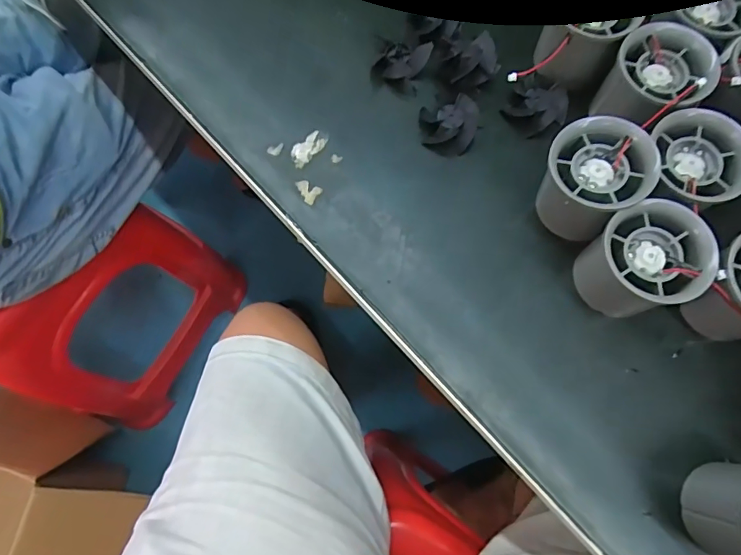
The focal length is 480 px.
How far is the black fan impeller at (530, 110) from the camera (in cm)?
32.2
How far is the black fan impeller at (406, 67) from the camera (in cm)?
33.4
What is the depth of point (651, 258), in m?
0.244
